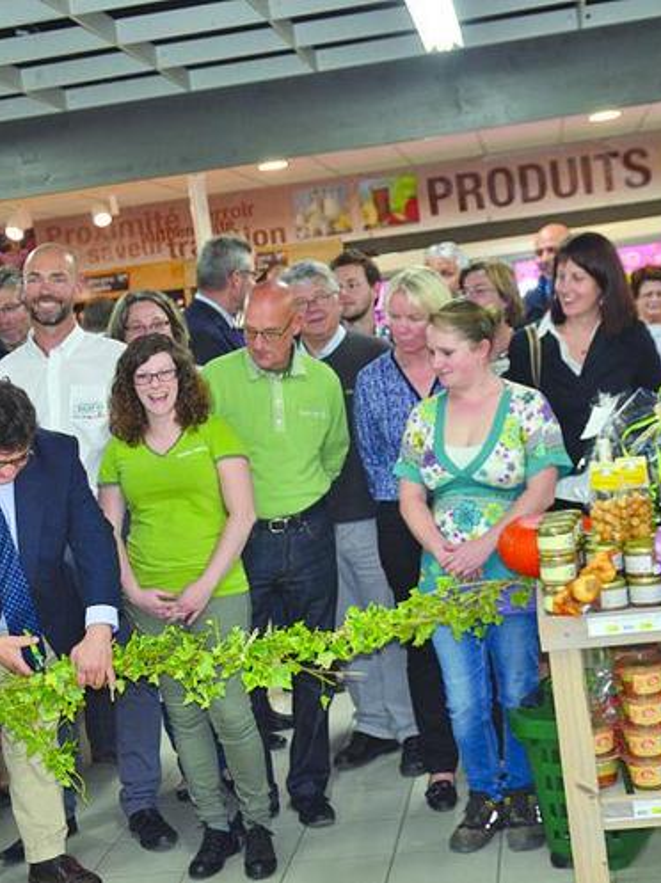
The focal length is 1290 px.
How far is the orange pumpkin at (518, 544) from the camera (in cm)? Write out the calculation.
Edge pixels: (523, 517), (523, 578)
Actual size ≈ 16.4 cm
Size in pixels = 578 − 517 = 61 px
Depth = focal length × actual size / size in pixels = 1290 × 16.4 / 61 = 346.8 cm
